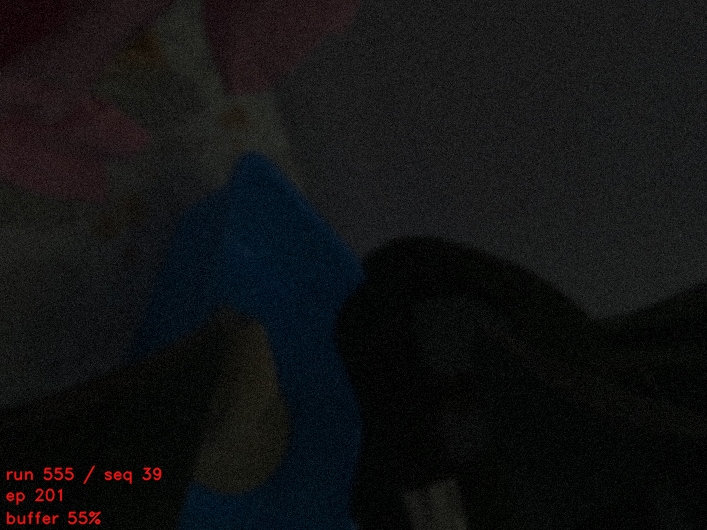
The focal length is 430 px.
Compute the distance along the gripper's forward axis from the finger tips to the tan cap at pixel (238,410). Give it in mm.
~84 mm
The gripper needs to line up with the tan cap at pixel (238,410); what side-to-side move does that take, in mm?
114 mm to the left
